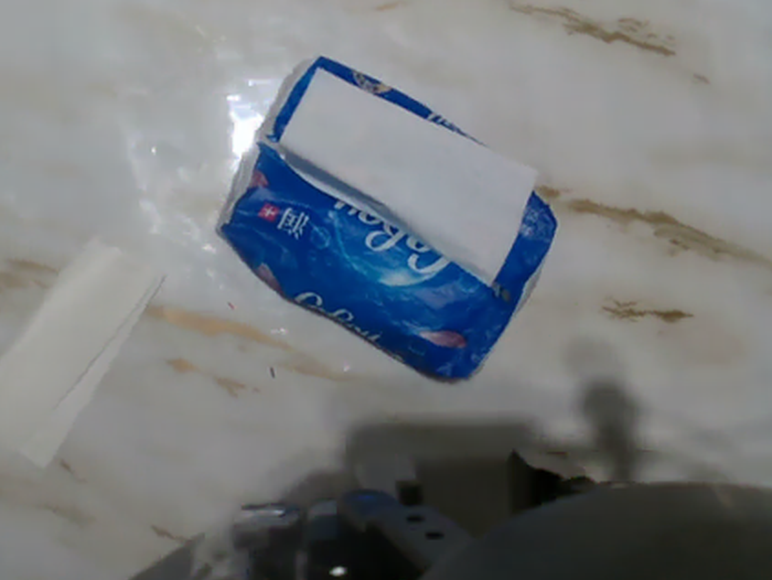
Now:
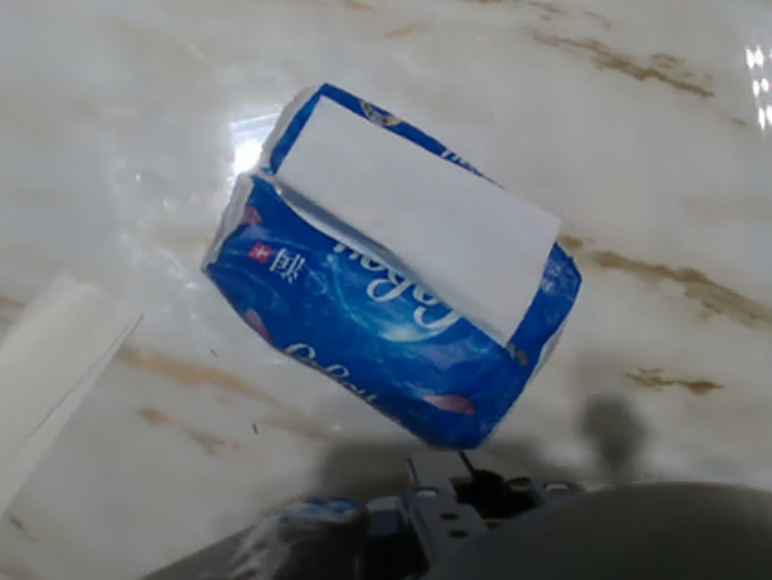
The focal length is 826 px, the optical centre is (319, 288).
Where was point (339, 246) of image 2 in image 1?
[339, 203]
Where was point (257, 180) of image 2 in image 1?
[262, 147]
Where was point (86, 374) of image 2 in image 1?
[118, 330]
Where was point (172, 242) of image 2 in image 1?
[188, 207]
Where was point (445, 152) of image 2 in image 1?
[431, 115]
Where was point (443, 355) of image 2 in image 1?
[436, 296]
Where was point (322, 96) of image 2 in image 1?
[319, 68]
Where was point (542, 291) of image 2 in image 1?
[521, 236]
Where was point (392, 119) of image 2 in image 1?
[382, 87]
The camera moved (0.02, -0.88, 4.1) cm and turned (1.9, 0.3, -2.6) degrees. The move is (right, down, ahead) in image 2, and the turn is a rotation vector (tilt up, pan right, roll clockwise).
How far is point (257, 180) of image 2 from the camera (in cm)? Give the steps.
In image 1: (262, 147)
Lens distortion: small
Without the rotation = (262, 147) rotated by (-1.9, -0.3, 2.6) degrees = (264, 172)
Disparity in y = 172 − 180 = -8 px, too small to triangulate
Depth ≈ 34.3 cm
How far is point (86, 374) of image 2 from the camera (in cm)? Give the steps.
In image 1: (118, 330)
Lens distortion: small
Without the rotation = (118, 330) rotated by (-1.9, -0.3, 2.6) degrees = (111, 348)
Disparity in y = 348 − 374 = -26 px
Pixels from centre = 348 − 288 = 60 px
Depth = (focal length × move down − pixels from centre × move ahead) ÷ disparity = (826 × (-0.88) − 60 × 4.1) ÷ (-26) = (-726.88 − 246) ÷ (-26) = -972.88 ÷ (-26) = 37.4 cm
